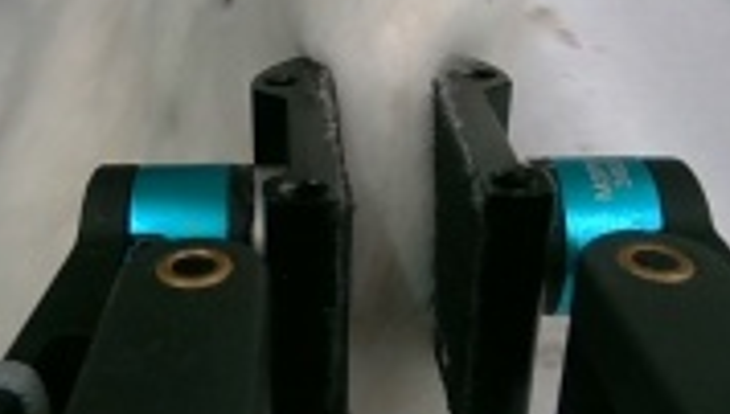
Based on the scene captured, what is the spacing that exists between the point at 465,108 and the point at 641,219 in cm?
2.4

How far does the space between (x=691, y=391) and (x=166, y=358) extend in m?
0.036

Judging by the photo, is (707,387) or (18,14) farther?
(18,14)

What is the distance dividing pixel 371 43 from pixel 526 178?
0.031 m

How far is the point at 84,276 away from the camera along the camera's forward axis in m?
0.082

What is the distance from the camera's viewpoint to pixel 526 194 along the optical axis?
8.7 cm

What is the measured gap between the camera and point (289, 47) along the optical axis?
0.390 ft

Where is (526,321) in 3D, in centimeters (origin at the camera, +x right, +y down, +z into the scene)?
(1.6, 1.2, 9.3)

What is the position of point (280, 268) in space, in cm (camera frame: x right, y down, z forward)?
(-0.8, 0.6, 8.7)

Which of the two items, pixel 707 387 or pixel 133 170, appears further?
pixel 133 170

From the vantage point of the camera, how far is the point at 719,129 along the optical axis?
0.742ft

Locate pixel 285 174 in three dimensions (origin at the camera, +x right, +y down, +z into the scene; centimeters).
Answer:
(-0.8, -0.3, 9.0)

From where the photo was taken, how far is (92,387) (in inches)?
2.37

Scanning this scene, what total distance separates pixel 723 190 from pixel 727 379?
0.531ft

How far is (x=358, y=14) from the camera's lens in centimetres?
10.9

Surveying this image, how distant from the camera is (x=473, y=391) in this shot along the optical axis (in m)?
0.096

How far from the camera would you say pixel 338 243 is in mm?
87

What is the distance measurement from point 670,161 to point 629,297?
0.086 feet

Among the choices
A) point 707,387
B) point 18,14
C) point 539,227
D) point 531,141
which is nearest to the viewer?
point 707,387

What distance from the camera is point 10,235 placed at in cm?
18.3

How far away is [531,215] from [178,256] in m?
0.034

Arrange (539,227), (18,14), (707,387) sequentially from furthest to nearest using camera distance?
(18,14) > (539,227) > (707,387)

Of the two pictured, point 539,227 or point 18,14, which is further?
point 18,14
